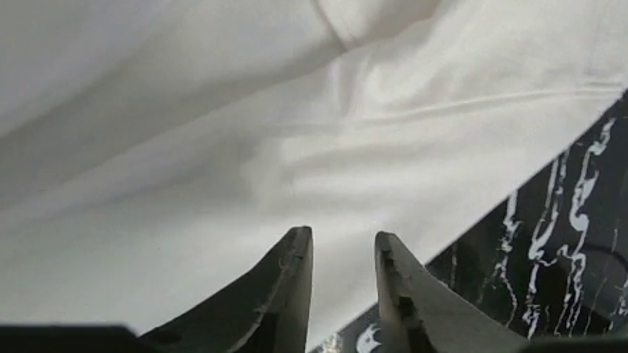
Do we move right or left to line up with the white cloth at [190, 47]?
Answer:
I'm going with left.
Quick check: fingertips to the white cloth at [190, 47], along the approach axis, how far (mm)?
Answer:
32 millimetres ahead.
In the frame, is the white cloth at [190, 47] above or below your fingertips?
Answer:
The white cloth at [190, 47] appears above the fingertips in the frame.
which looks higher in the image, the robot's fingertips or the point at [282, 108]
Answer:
The point at [282, 108] is higher in the image.
